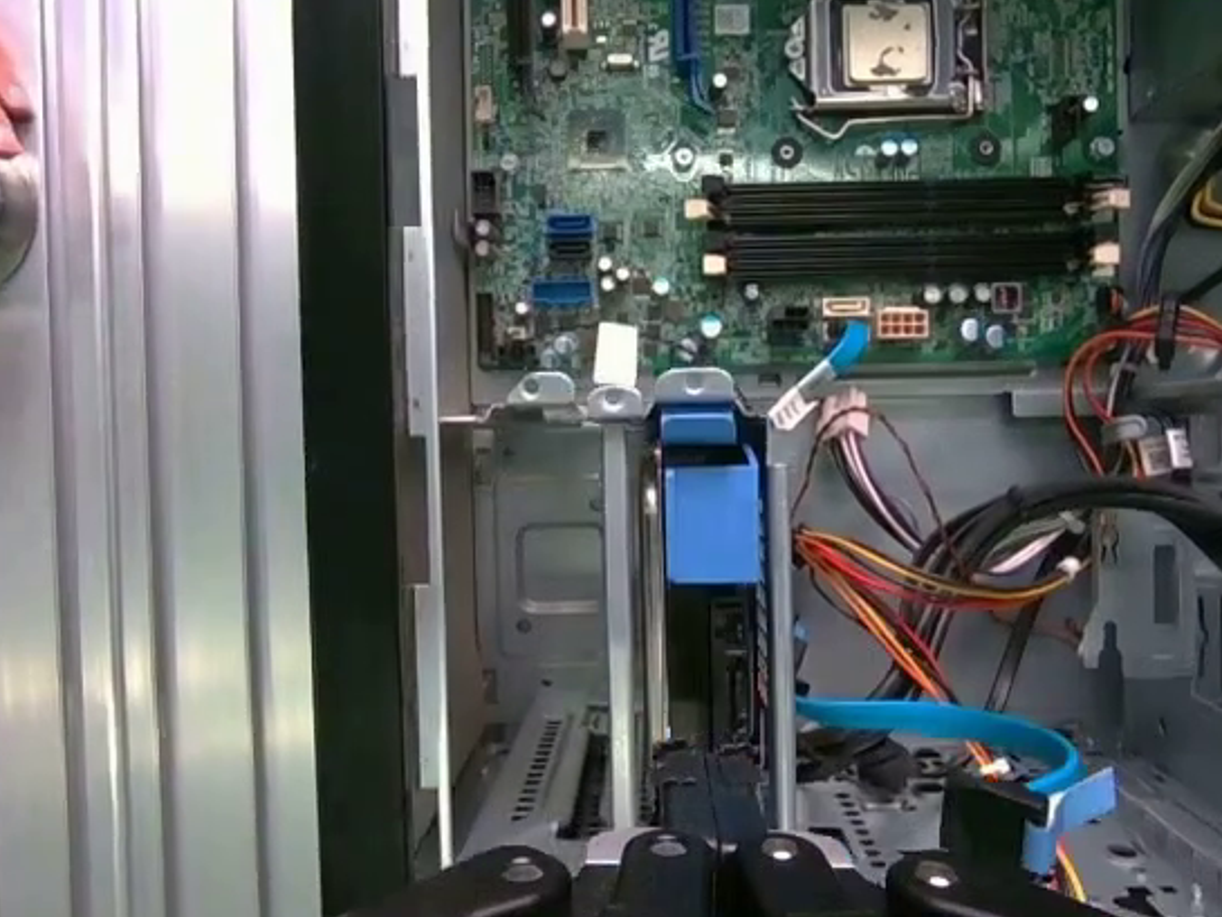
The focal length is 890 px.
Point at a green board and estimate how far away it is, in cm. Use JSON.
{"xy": [1050, 16], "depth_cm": 33.7}
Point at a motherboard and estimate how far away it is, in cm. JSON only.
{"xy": [765, 126], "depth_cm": 34.0}
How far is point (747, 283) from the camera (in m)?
0.339
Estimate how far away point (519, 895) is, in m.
0.101
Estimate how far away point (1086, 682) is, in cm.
35.2
